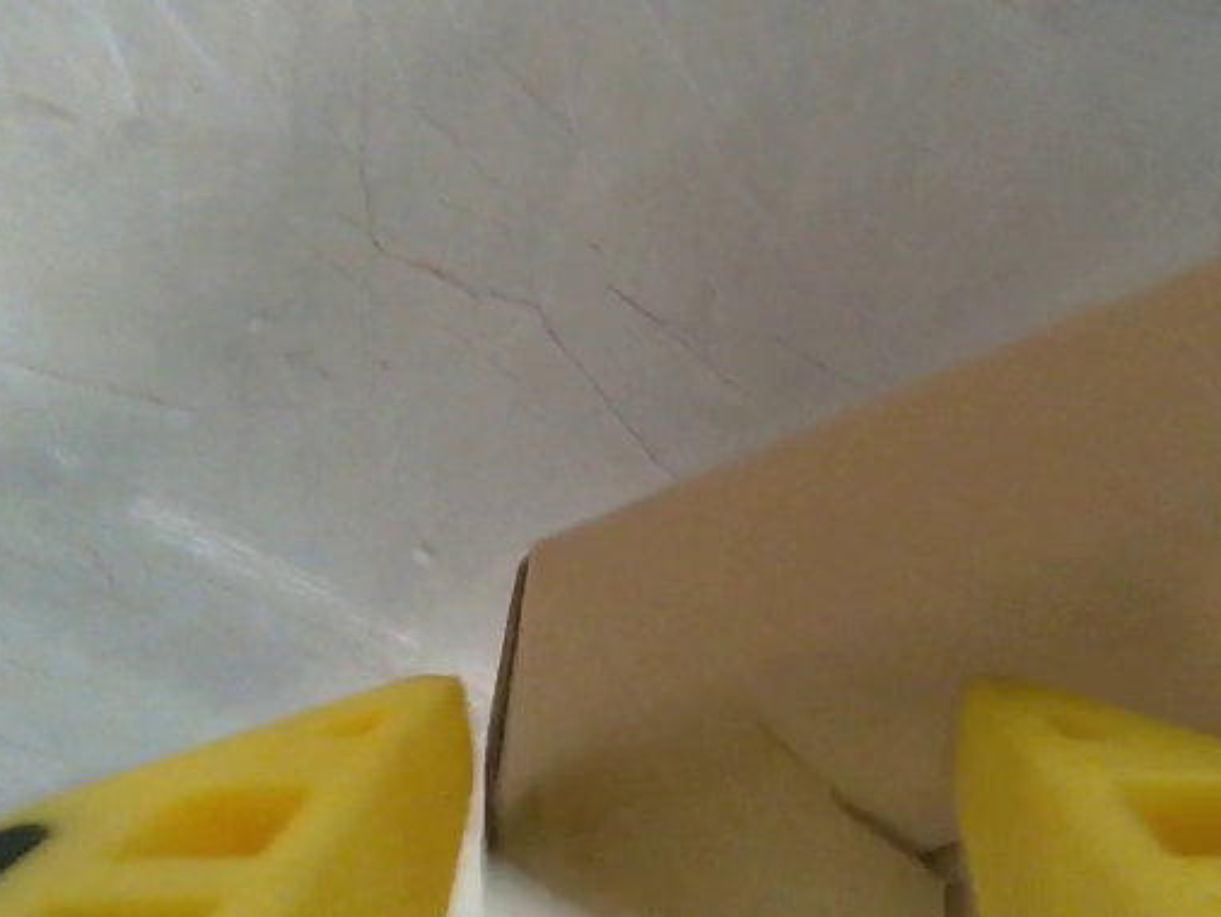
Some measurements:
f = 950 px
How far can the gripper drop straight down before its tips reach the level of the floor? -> Roughly 0.122 metres.
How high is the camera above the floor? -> Roughly 0.200 metres.
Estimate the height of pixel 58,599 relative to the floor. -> Roughly 0.000 metres.
